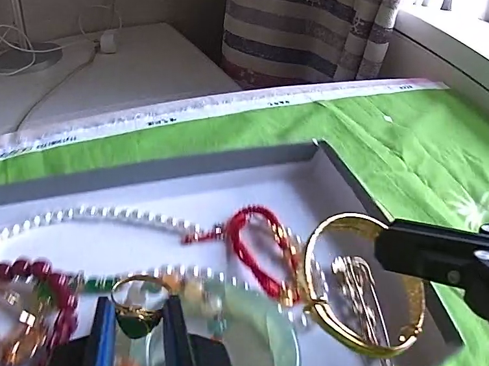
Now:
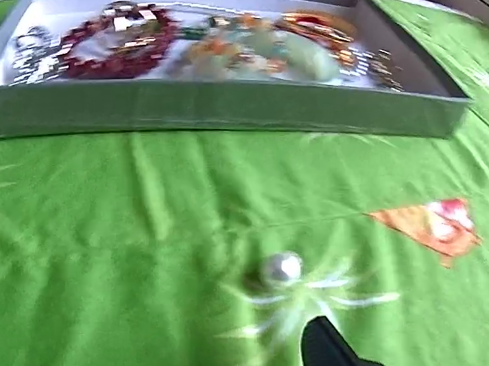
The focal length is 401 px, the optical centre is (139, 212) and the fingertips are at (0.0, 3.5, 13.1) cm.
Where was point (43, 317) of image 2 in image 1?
out of view
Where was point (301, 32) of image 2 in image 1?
[246, 250]
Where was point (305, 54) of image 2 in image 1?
[253, 314]
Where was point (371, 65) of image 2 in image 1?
[342, 294]
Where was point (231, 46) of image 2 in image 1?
out of view
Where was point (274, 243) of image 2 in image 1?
out of view
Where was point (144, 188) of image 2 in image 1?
out of view
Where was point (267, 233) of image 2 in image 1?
out of view
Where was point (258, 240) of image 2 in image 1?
out of view
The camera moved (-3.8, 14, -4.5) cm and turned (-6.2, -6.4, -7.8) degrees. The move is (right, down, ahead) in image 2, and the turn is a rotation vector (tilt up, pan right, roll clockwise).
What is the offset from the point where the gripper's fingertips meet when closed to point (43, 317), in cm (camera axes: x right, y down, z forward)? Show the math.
Match in image 1: out of view, so can't triangulate
Depth by eye: about 13.8 cm
Right of the camera: about -3.5 cm
Down from the camera: about 3.8 cm
From the fingertips = (right, down, depth) - fingertips = (-3.5, 3.8, 13.8) - (0.0, 3.5, 13.1) = (-3.5, 0.3, 0.7) cm
If I closed now, would that point be between the fingertips? maybe
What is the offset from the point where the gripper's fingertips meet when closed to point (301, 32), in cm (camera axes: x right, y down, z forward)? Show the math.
Match in image 1: (246, 250)
Lens distortion: too large to triangulate
Depth by eye: about 25.9 cm
Right of the camera: about 12.1 cm
Down from the camera: about -13.4 cm
From the fingertips = (right, down, depth) - fingertips = (12.1, -13.4, 25.9) - (0.0, 3.5, 13.1) = (12.1, -16.9, 12.8) cm
If I closed now, would that point be between the fingertips? no
